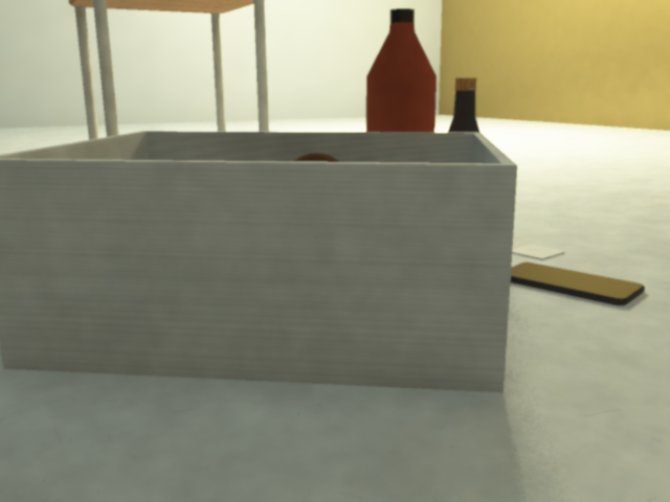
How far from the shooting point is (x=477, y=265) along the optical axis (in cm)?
45.2

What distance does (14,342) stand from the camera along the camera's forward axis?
20.50 inches

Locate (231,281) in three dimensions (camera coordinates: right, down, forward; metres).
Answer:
(-0.077, 0.023, 0.482)

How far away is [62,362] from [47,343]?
0.062ft

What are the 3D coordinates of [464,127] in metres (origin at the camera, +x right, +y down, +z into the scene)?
(0.183, -0.176, 0.900)

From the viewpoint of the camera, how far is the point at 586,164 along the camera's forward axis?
1782 mm

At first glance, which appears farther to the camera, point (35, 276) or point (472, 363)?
point (35, 276)

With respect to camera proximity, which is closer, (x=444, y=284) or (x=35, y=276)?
(x=444, y=284)

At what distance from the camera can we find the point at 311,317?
480 millimetres

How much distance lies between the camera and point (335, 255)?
1.526ft

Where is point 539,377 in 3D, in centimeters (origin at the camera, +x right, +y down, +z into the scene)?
(16.1, 9.9, 49.8)

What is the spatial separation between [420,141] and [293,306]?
32.0 cm

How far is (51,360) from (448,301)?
32.0cm

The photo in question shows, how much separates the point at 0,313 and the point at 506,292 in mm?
394

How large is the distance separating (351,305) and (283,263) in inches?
2.34

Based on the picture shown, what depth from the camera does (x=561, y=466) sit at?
1.251 ft

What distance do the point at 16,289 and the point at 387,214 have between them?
0.977 feet

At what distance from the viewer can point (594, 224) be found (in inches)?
40.63

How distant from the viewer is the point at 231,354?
49.7cm

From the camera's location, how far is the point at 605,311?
640 mm
